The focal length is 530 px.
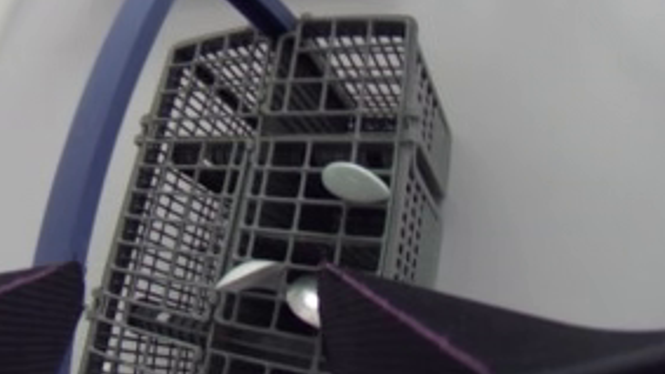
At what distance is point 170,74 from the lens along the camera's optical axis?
291 mm

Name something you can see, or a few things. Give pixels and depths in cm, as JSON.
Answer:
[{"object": "basket", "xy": [276, 224], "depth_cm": 23.9}]

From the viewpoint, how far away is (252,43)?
0.894 ft

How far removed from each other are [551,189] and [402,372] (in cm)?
27.5

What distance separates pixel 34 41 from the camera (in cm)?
58.5

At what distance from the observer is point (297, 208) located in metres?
0.23

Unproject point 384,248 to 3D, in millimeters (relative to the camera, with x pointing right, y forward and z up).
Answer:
(21, 214, -25)

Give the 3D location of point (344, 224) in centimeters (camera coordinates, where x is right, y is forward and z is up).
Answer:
(0.5, 22.4, -1.6)

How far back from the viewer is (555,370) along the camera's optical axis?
4.5 cm

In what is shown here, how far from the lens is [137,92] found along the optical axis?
47.1 centimetres

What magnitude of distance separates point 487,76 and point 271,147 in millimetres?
181

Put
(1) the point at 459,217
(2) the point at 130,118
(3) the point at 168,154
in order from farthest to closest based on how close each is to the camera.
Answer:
(2) the point at 130,118, (1) the point at 459,217, (3) the point at 168,154

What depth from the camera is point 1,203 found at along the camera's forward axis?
49.7 centimetres

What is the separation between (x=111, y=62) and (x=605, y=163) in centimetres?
28.4

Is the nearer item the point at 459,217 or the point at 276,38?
the point at 276,38

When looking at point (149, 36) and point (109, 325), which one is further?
point (109, 325)

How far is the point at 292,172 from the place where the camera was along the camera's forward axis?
242 mm

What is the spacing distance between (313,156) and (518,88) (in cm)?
17.5
